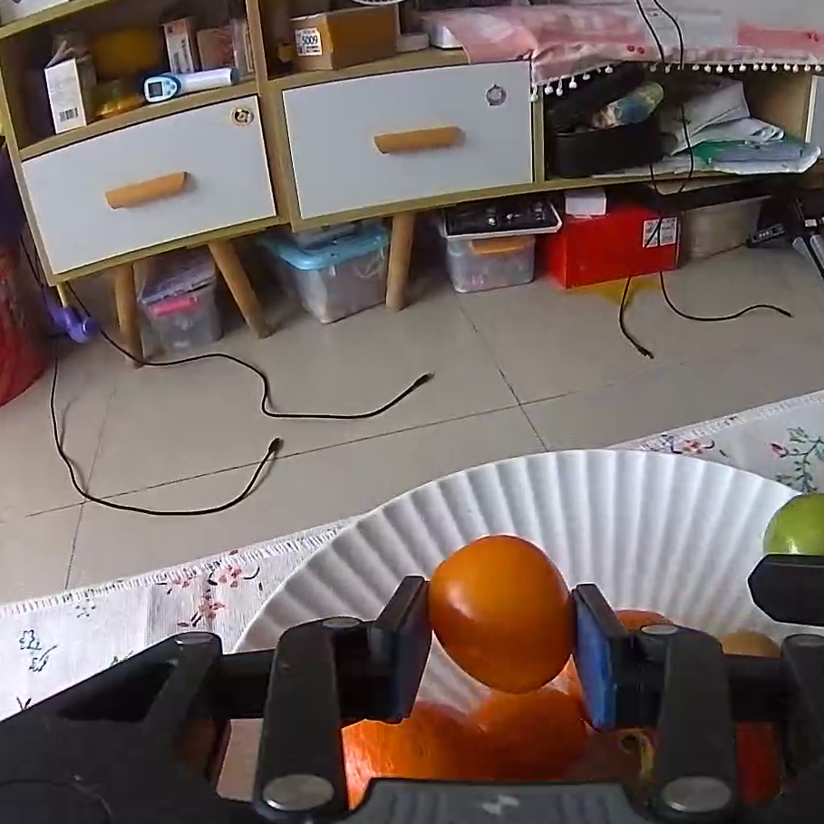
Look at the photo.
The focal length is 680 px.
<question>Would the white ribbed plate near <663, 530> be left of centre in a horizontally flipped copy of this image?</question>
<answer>yes</answer>
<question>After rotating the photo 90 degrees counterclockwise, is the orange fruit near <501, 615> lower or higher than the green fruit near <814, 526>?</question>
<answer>lower</answer>
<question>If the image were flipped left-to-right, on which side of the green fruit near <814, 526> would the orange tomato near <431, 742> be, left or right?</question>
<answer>right</answer>
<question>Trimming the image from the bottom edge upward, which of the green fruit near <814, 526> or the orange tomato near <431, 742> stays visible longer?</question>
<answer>the green fruit</answer>
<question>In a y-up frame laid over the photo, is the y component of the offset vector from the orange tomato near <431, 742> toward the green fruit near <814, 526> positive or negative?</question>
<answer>positive</answer>
